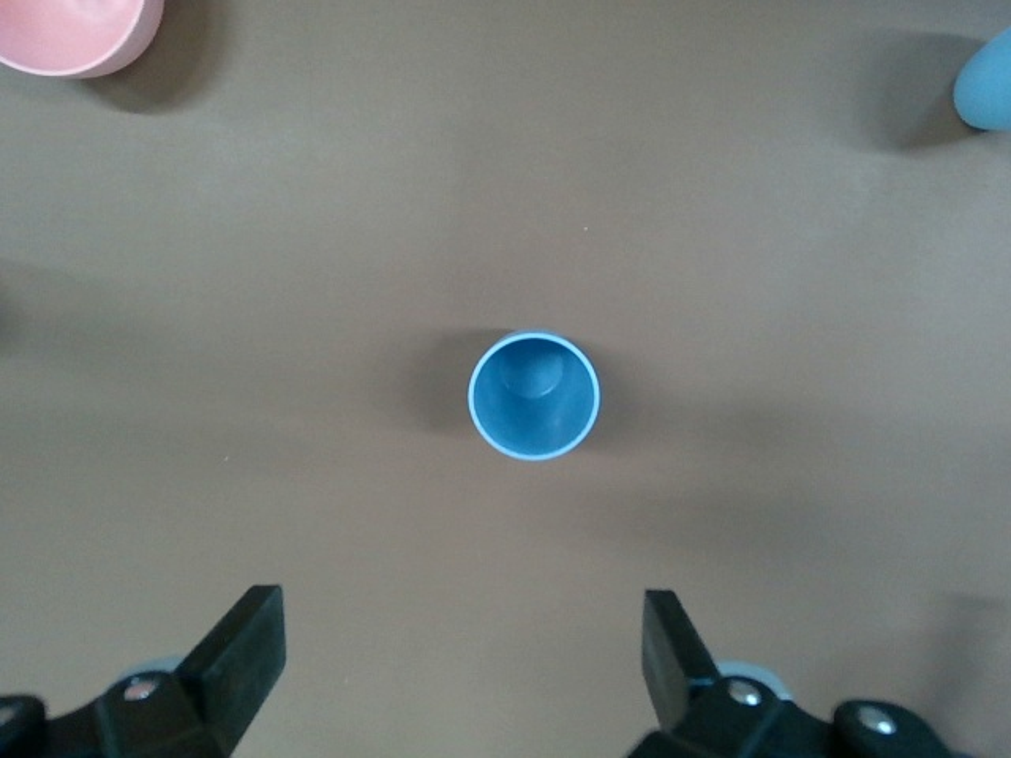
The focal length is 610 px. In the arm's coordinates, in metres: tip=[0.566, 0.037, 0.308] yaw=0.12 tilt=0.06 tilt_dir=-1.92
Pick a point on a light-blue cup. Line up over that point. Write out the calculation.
Light-blue cup: pixel (534, 387)
Where the gripper would land: (501, 397)
Gap right in the image ~ 0.024 m
Gap up in the image ~ 0.000 m
Image right, in the arm's axes = (cos(yaw), sin(yaw)) = (cos(0.12), sin(0.12)) = (0.993, 0.120)
Image up, in the arm's axes = (-sin(yaw), cos(yaw)) = (-0.120, 0.993)
Move = gap right * image right + gap up * image up = 0.024 * (0.993, 0.120) + 0.000 * (-0.120, 0.993) = (0.024, 0.003) m
New position = tip + move = (0.566, 0.037) + (0.024, 0.003) = (0.590, 0.040) m
Distance to move = sqrt(0.024**2 + 0.003**2) = 0.024 m
Lined up already (within 0.02 m)? 0.024 >= 0.02, so no
